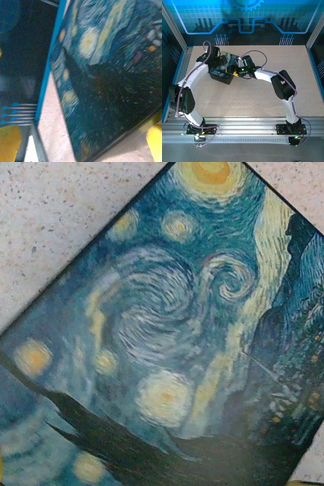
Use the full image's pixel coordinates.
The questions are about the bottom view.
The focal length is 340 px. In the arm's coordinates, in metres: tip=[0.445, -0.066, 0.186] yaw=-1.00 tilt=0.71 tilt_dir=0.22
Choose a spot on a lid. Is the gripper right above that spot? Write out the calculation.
Lid: at (167, 344)
Where the gripper would land: (117, 429)
Error right in the picture ≈ 0.027 m
Error up in the picture ≈ 0.046 m
Picture right, in the arm's axes = (cos(yaw), sin(yaw)) = (cos(-1.00), sin(-1.00)) = (0.540, -0.841)
Picture up, in the arm's axes = (-sin(yaw), cos(yaw)) = (0.841, 0.540)
Move = error right × picture right + error up × picture up = 0.027 × (0.540, -0.841) + 0.046 × (0.841, 0.540) = (0.053, 0.002) m
New position = tip + move = (0.445, -0.066) + (0.053, 0.002) = (0.498, -0.064) m
Length of the move = √(0.053² + 0.002²) = 0.053 m
Lined up (within 0.02 m)? 0.053 ≥ 0.02, so no
